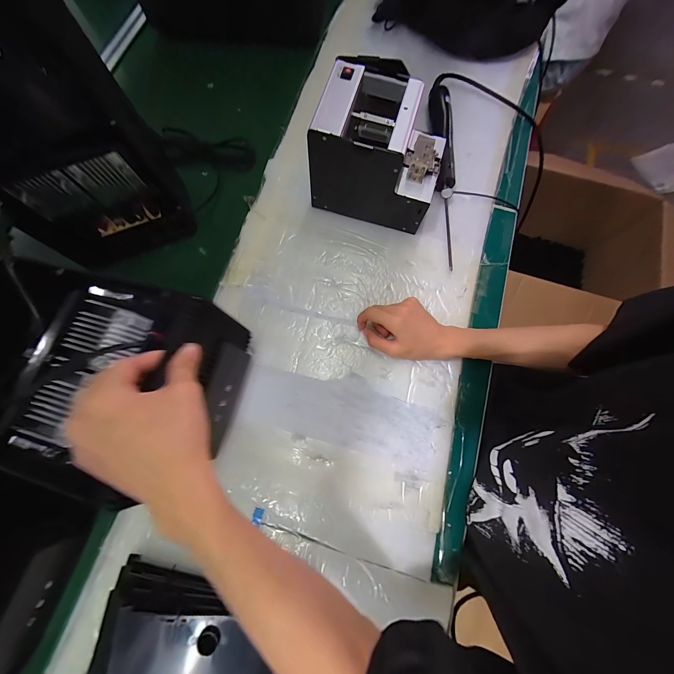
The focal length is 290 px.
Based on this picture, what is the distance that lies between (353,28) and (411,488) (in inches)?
35.55

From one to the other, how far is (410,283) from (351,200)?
0.522 ft

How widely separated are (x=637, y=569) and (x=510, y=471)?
5.23 inches

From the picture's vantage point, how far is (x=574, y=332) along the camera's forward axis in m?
0.371

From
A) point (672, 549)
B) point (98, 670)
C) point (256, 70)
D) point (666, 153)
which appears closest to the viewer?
point (672, 549)

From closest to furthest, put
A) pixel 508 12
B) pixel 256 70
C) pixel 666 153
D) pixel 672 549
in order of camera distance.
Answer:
1. pixel 672 549
2. pixel 508 12
3. pixel 256 70
4. pixel 666 153

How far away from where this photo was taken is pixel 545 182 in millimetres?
898

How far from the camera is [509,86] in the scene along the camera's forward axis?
64.2 cm

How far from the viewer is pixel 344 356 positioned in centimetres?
42.2

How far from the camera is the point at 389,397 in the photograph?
41.1cm

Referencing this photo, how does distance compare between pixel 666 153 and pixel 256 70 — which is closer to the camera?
pixel 256 70

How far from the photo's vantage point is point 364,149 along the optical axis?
1.155 ft

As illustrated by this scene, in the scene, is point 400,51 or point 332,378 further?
point 400,51

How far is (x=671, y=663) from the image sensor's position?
13.9 centimetres

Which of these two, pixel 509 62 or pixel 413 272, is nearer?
pixel 413 272

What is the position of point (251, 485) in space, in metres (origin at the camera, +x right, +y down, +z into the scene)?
(-0.113, 0.195, 0.376)

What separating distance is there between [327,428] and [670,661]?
314 millimetres

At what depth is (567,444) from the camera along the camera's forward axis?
0.812 ft

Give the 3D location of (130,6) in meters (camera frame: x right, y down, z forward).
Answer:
(-0.430, -0.688, 0.596)

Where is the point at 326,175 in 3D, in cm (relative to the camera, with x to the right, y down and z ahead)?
(-1.5, -23.2, 41.2)

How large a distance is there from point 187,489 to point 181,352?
11.2cm

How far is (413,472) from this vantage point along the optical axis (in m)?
0.384

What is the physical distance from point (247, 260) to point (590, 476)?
18.64 inches
